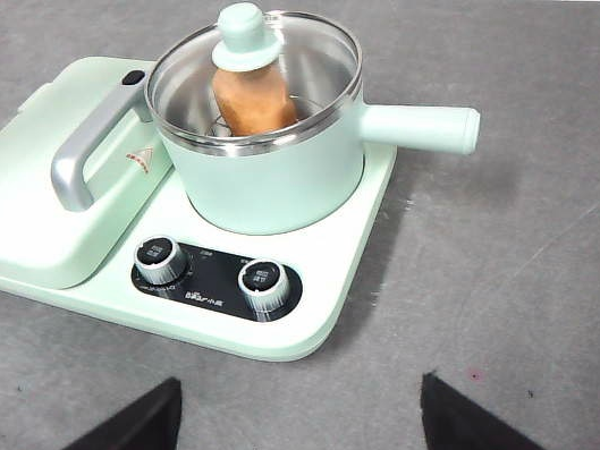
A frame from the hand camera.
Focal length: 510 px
Question: My fingers need to get to the orange-brown potato near (252, 100). Left or right, up or down, forward or back, by how much each? Reply in plain English.
Answer: 0.033 metres to the left, 0.053 metres up and 0.284 metres forward, relative to the hand.

